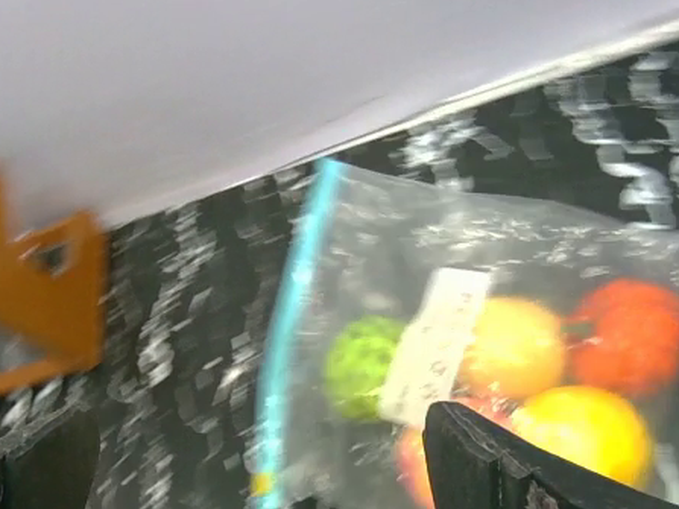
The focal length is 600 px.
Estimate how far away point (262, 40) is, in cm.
50.7
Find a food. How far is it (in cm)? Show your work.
Position in the image: (523, 347)
Edges: (473, 341), (567, 360)
Apparent span = sqrt((567 - 473)^2 + (360 - 341)^2) = 96 px
Physical span: about 5.6 cm
Distance = focal length * physical span / apparent span = 600 * 5.6 / 96 = 35.0 cm
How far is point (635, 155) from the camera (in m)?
0.469
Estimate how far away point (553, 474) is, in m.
0.094
